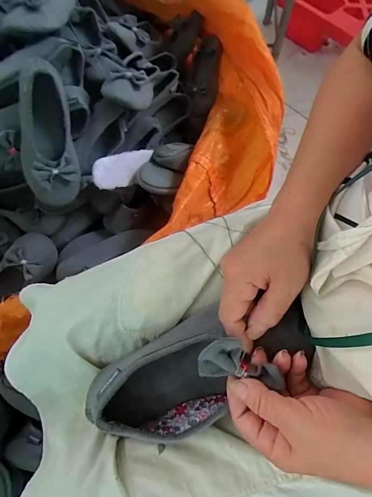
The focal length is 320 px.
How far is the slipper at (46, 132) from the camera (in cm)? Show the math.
Opposite edges: (31, 60), (59, 206)
True size across the view: about 26.9 cm
Size in pixels = sqrt((59 - 31)^2 + (206 - 60)^2) = 149 px
Distance = focal length * true size / size in pixels = 320 * 26.9 / 149 = 57.8 cm
